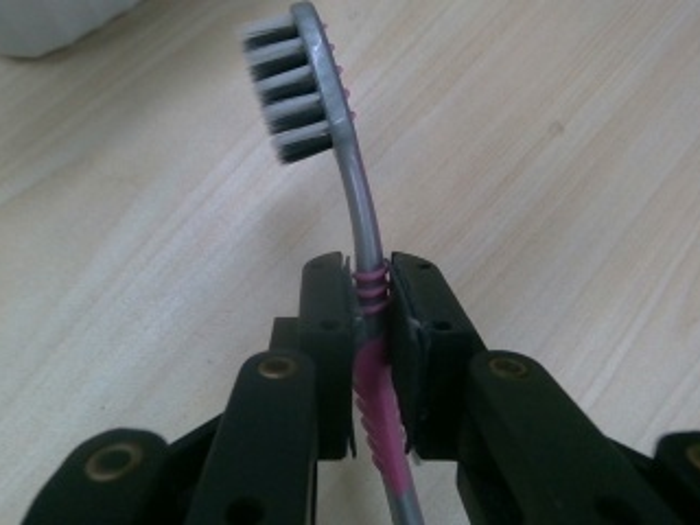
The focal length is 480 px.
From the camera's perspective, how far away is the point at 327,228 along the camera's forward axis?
0.518ft

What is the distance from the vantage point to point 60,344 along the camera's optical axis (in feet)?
0.447

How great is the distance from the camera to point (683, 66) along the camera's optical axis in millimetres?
198

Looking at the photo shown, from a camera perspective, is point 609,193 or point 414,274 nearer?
point 414,274

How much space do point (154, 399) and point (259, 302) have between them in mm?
43

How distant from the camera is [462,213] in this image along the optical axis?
0.552ft

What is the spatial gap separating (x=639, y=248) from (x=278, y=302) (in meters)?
0.134

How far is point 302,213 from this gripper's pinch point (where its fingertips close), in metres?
0.053

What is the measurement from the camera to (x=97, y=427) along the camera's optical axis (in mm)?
135

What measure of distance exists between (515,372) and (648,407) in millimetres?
131

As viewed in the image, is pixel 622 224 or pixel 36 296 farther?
pixel 622 224

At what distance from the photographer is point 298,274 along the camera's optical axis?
0.154m

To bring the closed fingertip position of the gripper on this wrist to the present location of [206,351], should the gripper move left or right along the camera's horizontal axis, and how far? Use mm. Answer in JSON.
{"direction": "left", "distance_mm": 47}

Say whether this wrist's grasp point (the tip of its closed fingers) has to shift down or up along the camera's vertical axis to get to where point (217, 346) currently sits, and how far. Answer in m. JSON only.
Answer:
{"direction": "down", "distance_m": 0.019}

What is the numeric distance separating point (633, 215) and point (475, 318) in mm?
75

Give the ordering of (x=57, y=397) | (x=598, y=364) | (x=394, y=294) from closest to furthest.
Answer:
(x=394, y=294) < (x=57, y=397) < (x=598, y=364)

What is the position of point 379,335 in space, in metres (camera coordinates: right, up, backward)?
(0.006, -0.015, -0.098)

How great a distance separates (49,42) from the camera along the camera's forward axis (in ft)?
0.463

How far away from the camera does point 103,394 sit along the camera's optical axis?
13.7cm

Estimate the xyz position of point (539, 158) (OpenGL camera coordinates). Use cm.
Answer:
(6.9, 3.8, -17.8)

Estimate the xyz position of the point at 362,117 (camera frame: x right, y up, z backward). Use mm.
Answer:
(4, 51, -166)

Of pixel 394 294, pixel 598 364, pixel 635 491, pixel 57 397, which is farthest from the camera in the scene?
pixel 598 364

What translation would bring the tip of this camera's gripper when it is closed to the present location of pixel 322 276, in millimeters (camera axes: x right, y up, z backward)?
(-8, 5, 18)

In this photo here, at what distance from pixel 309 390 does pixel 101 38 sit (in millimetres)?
148

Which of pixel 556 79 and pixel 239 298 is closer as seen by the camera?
pixel 239 298

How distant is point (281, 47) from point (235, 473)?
7.5 centimetres

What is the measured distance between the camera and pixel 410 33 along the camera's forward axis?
6.91 inches
